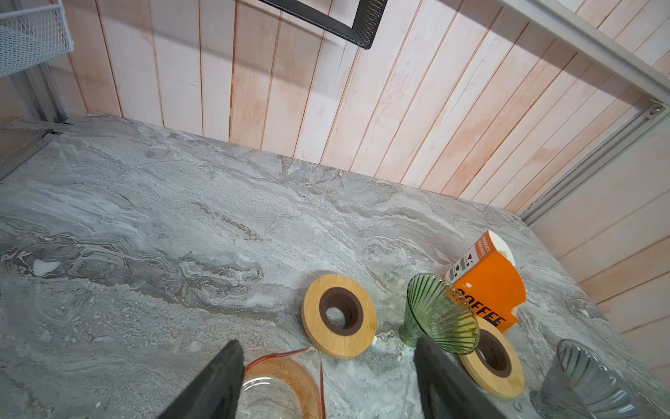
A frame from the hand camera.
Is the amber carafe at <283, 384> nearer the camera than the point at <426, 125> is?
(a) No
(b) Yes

b

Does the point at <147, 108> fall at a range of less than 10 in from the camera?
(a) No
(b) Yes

a

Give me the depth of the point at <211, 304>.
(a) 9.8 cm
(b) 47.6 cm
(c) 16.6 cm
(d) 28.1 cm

d

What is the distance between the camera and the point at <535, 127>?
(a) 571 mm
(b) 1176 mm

a

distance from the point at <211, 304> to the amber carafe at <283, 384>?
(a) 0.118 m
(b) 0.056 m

a

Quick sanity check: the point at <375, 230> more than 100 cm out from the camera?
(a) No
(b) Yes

a

